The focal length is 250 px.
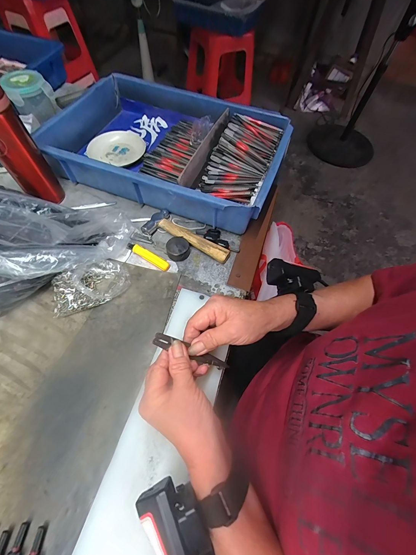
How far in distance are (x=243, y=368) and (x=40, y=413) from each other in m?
0.295

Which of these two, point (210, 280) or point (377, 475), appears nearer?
point (377, 475)

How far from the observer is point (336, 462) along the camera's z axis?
192mm

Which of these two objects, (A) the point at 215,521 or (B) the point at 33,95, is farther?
(B) the point at 33,95

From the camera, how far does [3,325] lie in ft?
1.176

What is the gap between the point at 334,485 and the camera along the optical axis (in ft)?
0.610

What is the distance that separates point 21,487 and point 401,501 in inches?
13.99

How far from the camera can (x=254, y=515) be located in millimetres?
218

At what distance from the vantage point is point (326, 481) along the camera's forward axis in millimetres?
193

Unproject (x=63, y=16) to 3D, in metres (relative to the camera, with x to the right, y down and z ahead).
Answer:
(-0.906, -1.635, 1.563)

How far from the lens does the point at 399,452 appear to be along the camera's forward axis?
16.2cm

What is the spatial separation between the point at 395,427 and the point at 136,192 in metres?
0.457

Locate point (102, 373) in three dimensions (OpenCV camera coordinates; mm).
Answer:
(-141, 128, 332)

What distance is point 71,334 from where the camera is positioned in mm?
356

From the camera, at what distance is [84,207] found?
0.472 m

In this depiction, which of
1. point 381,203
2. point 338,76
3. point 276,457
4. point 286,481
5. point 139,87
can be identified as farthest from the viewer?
point 338,76

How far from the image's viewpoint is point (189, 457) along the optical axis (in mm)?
221

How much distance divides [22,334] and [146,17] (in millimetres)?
2255

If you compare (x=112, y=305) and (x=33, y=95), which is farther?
(x=33, y=95)

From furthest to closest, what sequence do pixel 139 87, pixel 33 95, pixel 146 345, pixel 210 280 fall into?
1. pixel 139 87
2. pixel 33 95
3. pixel 210 280
4. pixel 146 345

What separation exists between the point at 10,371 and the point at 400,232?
5.495 ft

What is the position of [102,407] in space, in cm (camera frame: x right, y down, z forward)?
(-13.2, 16.2, 31.3)

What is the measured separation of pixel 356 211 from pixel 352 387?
58.35 inches
